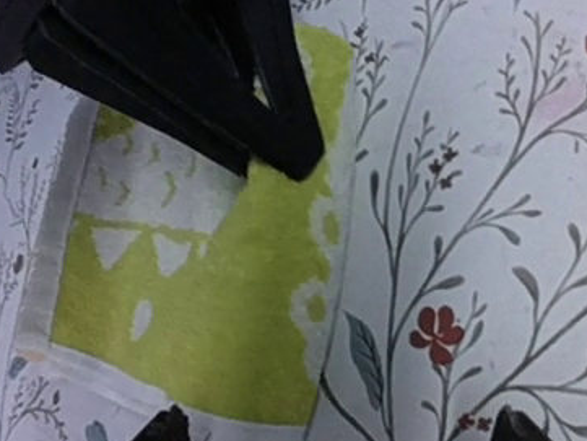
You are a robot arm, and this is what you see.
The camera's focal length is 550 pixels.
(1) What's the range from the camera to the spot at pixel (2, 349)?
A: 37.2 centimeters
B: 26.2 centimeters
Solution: B
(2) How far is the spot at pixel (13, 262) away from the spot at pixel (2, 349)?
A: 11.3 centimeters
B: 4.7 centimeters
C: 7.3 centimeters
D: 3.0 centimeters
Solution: B
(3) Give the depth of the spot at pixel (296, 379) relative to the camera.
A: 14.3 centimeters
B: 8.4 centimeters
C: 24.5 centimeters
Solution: A
